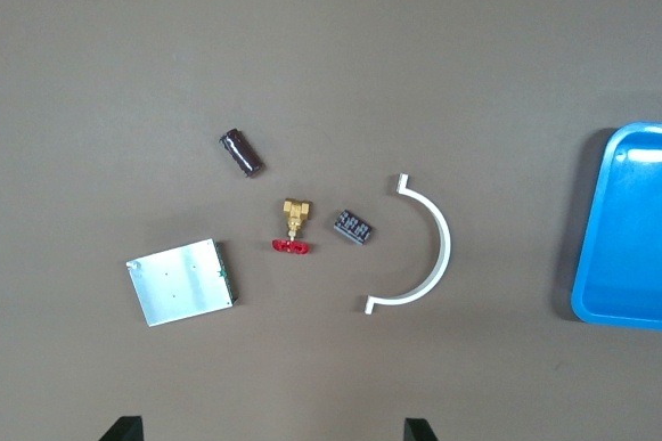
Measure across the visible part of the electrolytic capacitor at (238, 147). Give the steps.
True size ~ 6.4 cm
Edge pixels: (227, 132), (256, 171)
Size in pixels = sqrt((256 - 227)**2 + (171 - 132)**2) = 49 px
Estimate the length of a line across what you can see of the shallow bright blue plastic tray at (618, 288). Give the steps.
True size ~ 25.5 cm
Edge pixels: (616, 131), (616, 325)
Size in pixels = 325 - 131 = 194 px
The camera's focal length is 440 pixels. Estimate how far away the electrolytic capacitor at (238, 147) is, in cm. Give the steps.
Distance = focal length * true size / size in pixels = 440 * 6.4 / 49 = 57.5 cm
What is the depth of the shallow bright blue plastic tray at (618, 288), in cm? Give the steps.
Distance = focal length * true size / size in pixels = 440 * 25.5 / 194 = 57.8 cm
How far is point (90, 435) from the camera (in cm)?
72.0
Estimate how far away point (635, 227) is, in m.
0.597
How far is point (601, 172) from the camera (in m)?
0.561
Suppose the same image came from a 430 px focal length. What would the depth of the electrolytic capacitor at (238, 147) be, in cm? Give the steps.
Distance = focal length * true size / size in pixels = 430 * 6.4 / 49 = 56.2 cm
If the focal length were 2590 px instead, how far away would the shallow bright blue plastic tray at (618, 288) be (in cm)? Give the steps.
Distance = focal length * true size / size in pixels = 2590 * 25.5 / 194 = 340.4 cm
